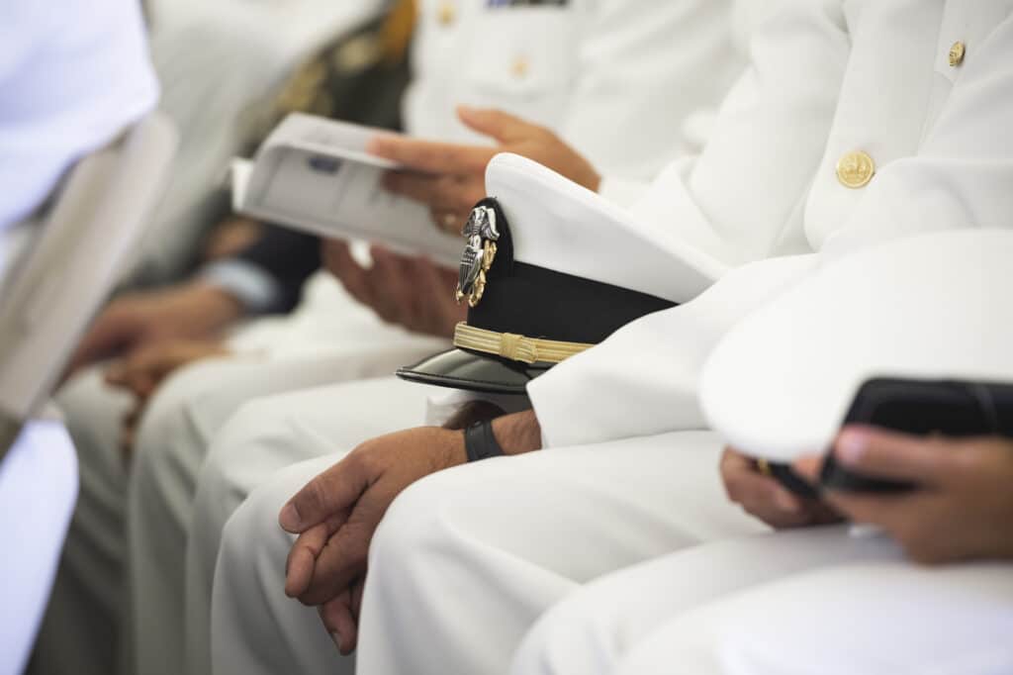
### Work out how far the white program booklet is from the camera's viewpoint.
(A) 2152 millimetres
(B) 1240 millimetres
B

